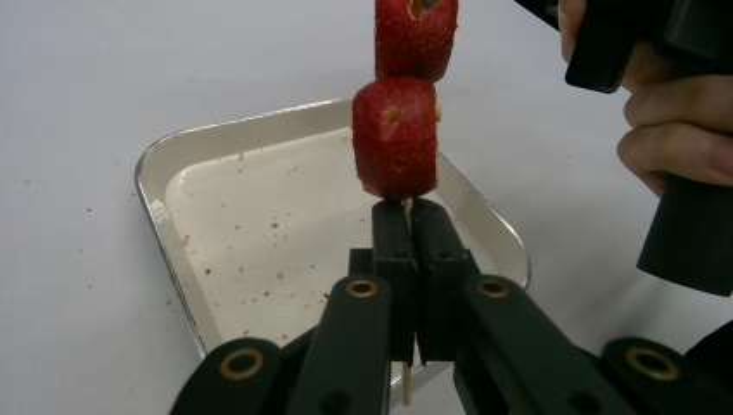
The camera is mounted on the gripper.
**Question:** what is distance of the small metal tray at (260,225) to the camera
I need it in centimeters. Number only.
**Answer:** 17.9

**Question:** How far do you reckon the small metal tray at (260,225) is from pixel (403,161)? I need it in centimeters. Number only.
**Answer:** 11.0

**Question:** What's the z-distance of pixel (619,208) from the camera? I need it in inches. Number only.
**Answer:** 10.0

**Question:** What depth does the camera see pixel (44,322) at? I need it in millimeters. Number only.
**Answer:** 136

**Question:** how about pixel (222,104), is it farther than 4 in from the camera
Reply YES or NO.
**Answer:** YES

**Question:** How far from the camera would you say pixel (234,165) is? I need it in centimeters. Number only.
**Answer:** 20.0

